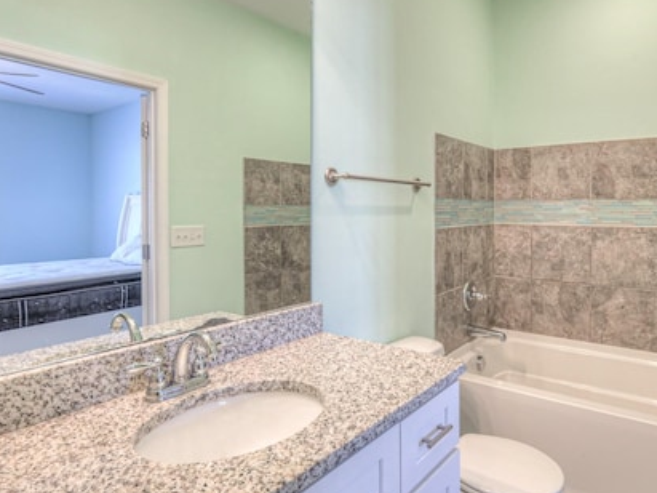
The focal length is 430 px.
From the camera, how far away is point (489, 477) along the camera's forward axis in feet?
4.78

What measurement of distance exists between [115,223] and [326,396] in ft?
2.08

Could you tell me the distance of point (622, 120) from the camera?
215cm

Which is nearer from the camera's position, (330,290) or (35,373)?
(35,373)

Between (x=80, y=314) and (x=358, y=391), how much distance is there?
65 cm

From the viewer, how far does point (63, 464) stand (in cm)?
79

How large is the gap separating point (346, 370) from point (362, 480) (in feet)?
1.03

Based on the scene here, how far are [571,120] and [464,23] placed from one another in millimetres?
842

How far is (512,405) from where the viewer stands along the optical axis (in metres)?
1.91

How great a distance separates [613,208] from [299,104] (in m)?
1.88

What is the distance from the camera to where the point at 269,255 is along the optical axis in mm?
1390

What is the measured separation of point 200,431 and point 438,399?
1.84 feet

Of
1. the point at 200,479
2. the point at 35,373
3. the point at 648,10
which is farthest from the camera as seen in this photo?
the point at 648,10

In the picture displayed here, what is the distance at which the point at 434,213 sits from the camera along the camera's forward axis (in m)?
2.13

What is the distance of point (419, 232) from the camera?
203cm

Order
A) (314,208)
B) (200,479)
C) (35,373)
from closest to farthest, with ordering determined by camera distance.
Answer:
1. (200,479)
2. (35,373)
3. (314,208)

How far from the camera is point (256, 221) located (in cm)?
136

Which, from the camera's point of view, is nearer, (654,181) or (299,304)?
(299,304)

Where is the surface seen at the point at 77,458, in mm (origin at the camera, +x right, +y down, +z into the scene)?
(-410, 349, 805)

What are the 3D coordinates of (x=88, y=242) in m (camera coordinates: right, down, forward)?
(-0.52, -0.01, 1.03)

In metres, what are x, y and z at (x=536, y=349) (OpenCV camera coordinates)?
(1.24, 0.61, 2.46)

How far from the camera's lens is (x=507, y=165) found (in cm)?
260

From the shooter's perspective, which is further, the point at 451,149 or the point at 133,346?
the point at 451,149
